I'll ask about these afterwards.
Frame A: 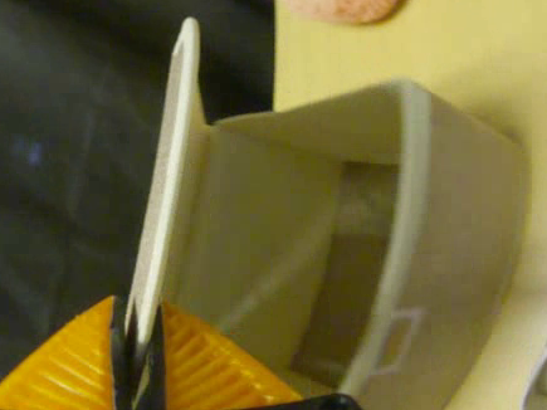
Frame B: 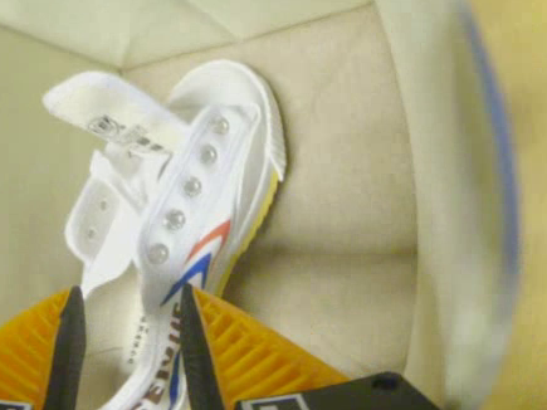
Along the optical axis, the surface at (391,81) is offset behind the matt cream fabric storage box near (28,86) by 4.6 cm.
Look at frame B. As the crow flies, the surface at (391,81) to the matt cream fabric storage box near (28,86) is 20.0 cm.
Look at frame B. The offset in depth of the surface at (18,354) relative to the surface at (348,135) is -14.2 cm.
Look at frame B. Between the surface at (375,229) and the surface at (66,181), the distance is 17.9 cm.
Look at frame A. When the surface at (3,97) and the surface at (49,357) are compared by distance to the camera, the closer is the surface at (49,357).
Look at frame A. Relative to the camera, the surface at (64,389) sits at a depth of 8.1 cm.
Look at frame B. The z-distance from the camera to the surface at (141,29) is 19.7 cm.
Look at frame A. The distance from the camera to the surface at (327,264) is 44.0 cm.
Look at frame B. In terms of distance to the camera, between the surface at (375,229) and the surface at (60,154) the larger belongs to the surface at (375,229).
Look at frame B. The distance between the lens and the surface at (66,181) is 20.5 cm.
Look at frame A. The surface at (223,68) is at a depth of 67.3 cm.
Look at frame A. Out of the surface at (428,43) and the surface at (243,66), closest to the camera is the surface at (428,43).
